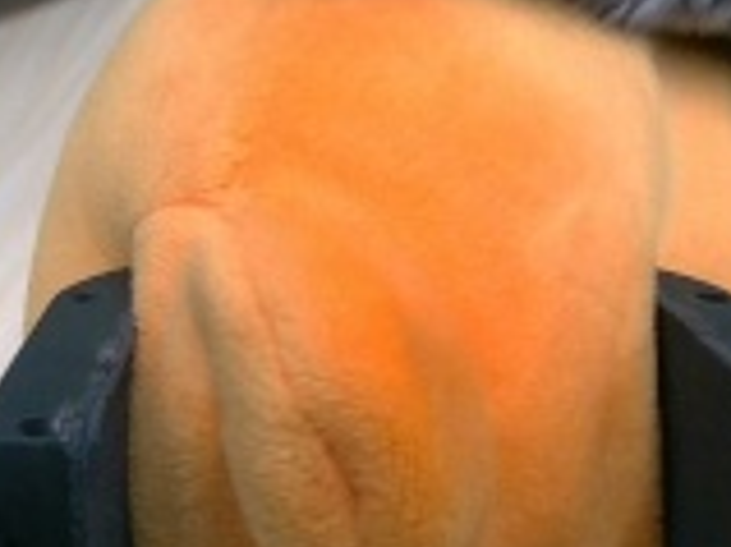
Query: Say which is more distant from the camera: the orange plush near (406,415) or the surface at (701,190).
Options: the orange plush near (406,415) | the surface at (701,190)
Result: the surface at (701,190)
Query: Estimate how far from the lens the surface at (687,57) is.
Options: 389 millimeters | 200 millimeters | 53 millimeters | 103 millimeters
Result: 103 millimeters
Query: What's the range from the camera to the surface at (75,209)?
Options: 222 millimeters | 102 millimeters | 21 millimeters | 47 millimeters
Result: 102 millimeters
Query: Give the 3D distance separating the surface at (581,108) and the surface at (75,209).
Options: 52 millimeters | 94 millimeters
Result: 52 millimeters
Query: How far is the surface at (701,190) away from the orange plush near (406,415)?
Options: 41 millimeters | 89 millimeters
Result: 41 millimeters
Query: Estimate how far from the lens the surface at (16,71) is.
Options: 588 millimeters | 298 millimeters | 151 millimeters
Result: 298 millimeters
Query: What distance is the surface at (411,144) from the camera at?
Options: 84 millimeters | 157 millimeters
Result: 84 millimeters
Query: Check whether the distance from the camera to the surface at (650,287) is below 60 millimeters.
Options: Yes | No
Result: No
